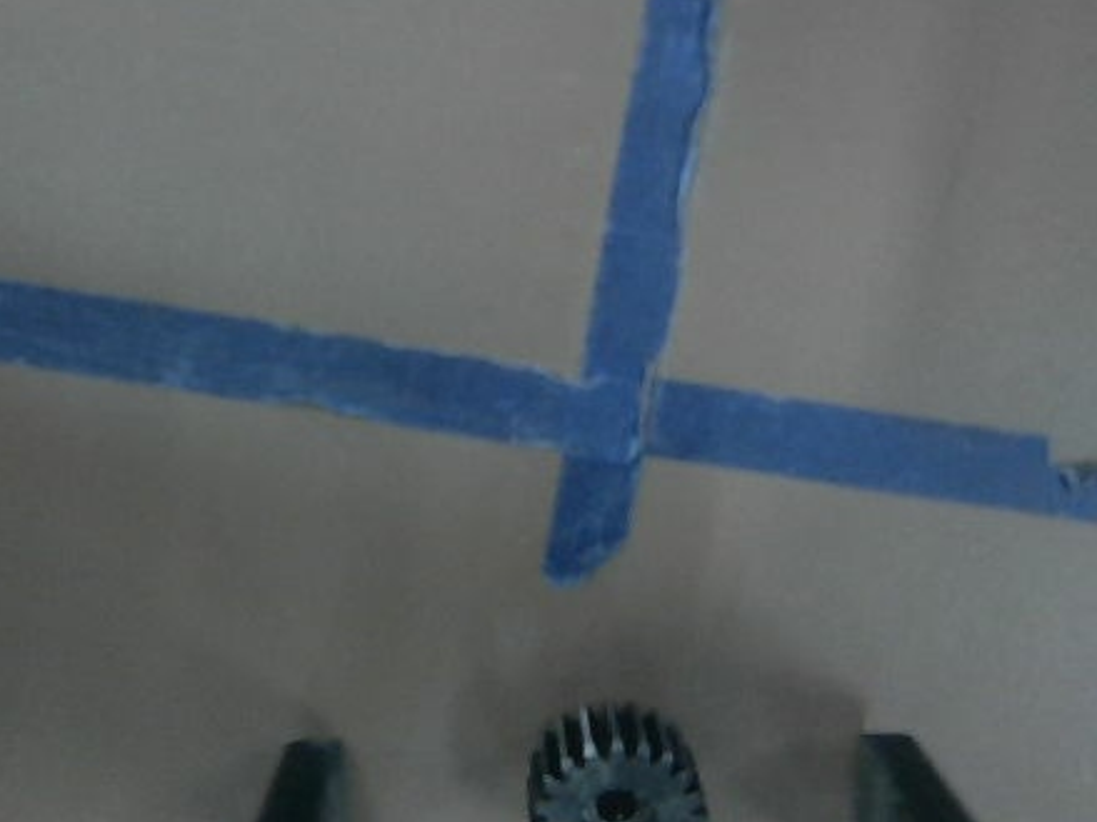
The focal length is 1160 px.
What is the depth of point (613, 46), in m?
0.14
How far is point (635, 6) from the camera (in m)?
0.13
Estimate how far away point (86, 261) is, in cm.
13.8
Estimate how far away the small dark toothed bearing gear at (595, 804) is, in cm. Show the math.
Real size ~ 2.1 cm
Endpoints: (529, 819), (698, 782)
Apparent size = sqrt((698 - 529)**2 + (819 - 782)**2) = 173 px
Depth = focal length * real size / apparent size = 1160 * 2.1 / 173 = 14.1 cm
